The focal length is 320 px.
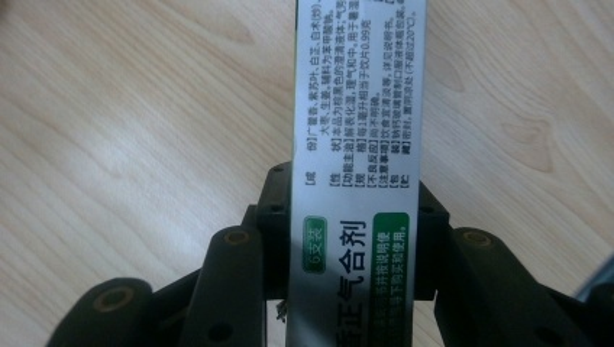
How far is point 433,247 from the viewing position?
79 mm

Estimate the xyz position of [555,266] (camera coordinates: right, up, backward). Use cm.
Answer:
(14.0, -5.3, -17.6)

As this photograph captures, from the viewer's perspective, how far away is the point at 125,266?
16.0 centimetres

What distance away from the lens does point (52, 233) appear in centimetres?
15.6

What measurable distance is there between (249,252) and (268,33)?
122mm

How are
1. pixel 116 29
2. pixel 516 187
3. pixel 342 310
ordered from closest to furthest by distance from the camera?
pixel 342 310
pixel 116 29
pixel 516 187

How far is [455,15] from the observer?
16.0 centimetres

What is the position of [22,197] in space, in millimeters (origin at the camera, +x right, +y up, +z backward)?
(-140, -12, -154)

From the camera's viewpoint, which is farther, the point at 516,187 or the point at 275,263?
the point at 516,187

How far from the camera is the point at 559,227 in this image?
0.174m

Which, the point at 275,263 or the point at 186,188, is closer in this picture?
the point at 275,263

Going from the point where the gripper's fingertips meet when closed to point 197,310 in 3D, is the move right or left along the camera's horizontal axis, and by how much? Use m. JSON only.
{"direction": "left", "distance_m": 0.027}

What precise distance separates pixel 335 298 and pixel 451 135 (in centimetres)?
12.7

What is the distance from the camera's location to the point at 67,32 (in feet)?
0.487

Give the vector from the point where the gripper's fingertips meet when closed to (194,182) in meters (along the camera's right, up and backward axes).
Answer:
(-0.065, 0.002, -0.046)

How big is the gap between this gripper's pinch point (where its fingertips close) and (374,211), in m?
0.044

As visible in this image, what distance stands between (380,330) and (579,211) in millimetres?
170

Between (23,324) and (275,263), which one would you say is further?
(23,324)

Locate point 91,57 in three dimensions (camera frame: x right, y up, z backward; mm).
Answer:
(-103, 56, -150)

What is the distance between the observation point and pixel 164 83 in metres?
0.153

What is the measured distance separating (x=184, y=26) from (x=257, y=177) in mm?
81

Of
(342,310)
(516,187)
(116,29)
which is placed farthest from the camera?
(516,187)

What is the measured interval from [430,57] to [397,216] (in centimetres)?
12.2

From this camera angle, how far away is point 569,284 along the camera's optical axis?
17.7 cm

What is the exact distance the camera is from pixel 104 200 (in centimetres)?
15.7

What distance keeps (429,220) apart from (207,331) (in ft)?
0.183

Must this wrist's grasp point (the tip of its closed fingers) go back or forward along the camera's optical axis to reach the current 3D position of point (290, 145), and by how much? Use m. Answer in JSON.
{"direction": "forward", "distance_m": 0.048}
